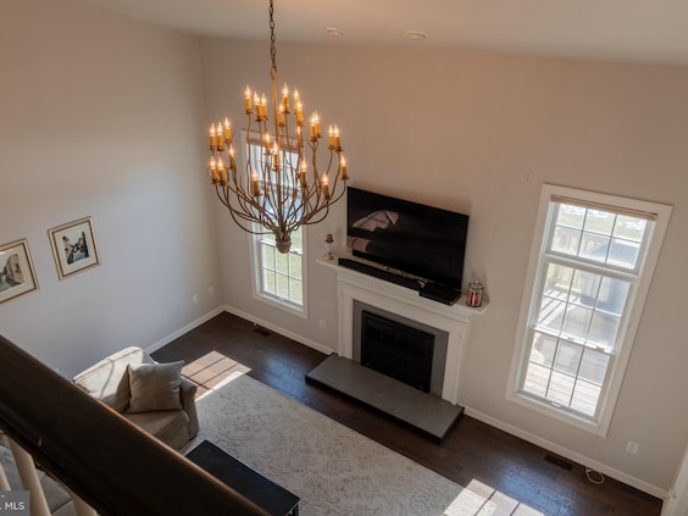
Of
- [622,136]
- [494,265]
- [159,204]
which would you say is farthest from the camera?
[159,204]

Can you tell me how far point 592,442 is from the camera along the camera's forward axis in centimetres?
518

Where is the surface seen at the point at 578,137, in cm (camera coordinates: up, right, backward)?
(98, 191, -433)

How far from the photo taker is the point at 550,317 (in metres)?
5.11

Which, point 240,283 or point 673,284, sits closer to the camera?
point 673,284

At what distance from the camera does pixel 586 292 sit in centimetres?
483

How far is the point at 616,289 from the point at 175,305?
519cm

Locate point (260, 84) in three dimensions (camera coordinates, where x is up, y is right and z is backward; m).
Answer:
(1.96, -0.94, -5.94)

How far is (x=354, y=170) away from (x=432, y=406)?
272cm

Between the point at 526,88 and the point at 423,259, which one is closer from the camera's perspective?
the point at 526,88

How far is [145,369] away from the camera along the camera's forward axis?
5.00 m

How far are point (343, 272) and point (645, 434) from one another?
336 cm

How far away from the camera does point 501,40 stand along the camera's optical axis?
375 cm

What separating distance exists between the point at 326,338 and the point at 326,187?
4.02m

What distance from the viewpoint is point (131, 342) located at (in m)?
6.47

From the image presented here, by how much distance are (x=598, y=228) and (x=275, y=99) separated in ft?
9.88

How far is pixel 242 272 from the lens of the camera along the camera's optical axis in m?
7.29

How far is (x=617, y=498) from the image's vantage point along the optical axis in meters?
4.95

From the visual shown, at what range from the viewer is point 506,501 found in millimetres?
4881

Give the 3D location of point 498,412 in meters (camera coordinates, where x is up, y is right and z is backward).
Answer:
(-1.66, 1.65, -5.68)

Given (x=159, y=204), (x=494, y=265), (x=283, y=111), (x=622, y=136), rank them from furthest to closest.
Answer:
1. (x=159, y=204)
2. (x=494, y=265)
3. (x=622, y=136)
4. (x=283, y=111)

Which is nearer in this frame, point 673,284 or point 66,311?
point 673,284

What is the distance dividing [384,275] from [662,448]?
119 inches
